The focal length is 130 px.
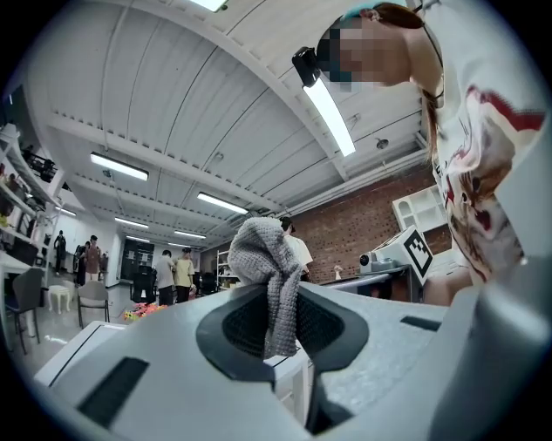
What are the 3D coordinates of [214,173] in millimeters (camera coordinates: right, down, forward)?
(-1236, -959, 2438)

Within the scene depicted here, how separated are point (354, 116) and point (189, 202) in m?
4.183

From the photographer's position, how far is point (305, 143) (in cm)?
196.3

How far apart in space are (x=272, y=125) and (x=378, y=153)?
212.1 centimetres

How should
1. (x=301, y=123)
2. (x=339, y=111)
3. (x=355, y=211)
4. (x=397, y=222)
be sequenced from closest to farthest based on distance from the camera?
(x=339, y=111), (x=301, y=123), (x=397, y=222), (x=355, y=211)

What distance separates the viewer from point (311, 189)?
126.97 inches

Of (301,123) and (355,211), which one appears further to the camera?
(355,211)

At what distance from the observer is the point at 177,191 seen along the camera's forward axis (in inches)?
109.96

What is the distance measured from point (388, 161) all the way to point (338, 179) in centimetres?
121.2

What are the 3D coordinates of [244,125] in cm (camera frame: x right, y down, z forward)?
(-45.0, -134.7, 160.5)

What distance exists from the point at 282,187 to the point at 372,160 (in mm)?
2106

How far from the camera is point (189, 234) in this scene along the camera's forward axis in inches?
179.03

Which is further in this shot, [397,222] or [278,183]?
[278,183]

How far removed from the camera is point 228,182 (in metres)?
2.676

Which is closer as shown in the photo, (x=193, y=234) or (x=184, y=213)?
(x=184, y=213)

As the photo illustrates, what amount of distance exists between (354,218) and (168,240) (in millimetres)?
6908

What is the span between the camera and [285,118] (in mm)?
1556

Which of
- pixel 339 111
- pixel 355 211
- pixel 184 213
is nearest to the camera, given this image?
pixel 339 111

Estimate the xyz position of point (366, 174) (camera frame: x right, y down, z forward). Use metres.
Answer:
(1.801, -0.905, 2.228)

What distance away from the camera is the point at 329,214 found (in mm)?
3011

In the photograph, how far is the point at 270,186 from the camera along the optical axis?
120.25 inches

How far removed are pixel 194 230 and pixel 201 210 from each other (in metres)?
2.032

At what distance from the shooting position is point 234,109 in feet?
4.440
